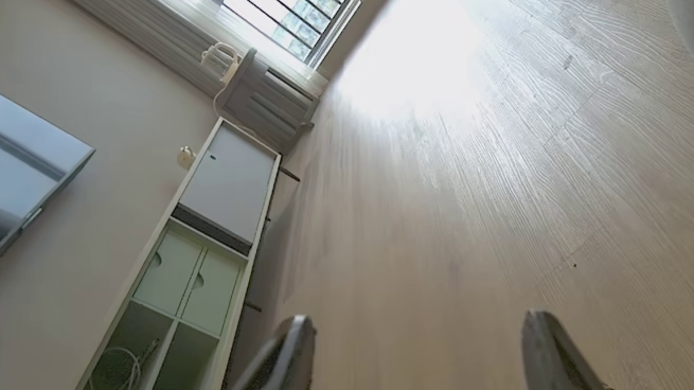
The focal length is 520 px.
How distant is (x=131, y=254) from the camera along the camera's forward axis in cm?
226.0

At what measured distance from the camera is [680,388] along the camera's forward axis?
0.506 meters

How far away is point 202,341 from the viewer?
5.516 ft

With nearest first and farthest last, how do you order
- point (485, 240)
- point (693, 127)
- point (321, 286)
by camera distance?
point (693, 127) → point (485, 240) → point (321, 286)

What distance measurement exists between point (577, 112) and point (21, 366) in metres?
1.748

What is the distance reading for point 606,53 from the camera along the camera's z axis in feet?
3.206

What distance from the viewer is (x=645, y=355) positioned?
1.850 feet

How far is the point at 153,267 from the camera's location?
5.759 feet

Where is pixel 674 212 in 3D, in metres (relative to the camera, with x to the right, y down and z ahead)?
(0.428, 0.021, 0.636)

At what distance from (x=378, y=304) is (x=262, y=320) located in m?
0.931

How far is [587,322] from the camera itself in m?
0.668

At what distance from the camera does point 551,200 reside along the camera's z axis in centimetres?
88.7

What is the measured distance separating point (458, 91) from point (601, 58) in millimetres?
614

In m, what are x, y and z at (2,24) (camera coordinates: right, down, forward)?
(-1.788, -0.880, 3.015)

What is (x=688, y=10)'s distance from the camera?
1.179 ft

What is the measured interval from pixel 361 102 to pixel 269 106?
41.87 inches

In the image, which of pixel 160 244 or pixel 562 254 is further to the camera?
pixel 160 244

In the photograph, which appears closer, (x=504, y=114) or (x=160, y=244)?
(x=504, y=114)

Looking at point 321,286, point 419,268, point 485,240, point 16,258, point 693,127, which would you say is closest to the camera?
point 693,127

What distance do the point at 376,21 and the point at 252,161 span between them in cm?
151.9

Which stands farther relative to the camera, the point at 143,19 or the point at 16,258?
the point at 143,19

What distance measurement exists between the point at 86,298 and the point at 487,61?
1.627 m

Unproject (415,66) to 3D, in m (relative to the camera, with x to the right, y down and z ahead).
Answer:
(0.281, -0.512, 2.129)
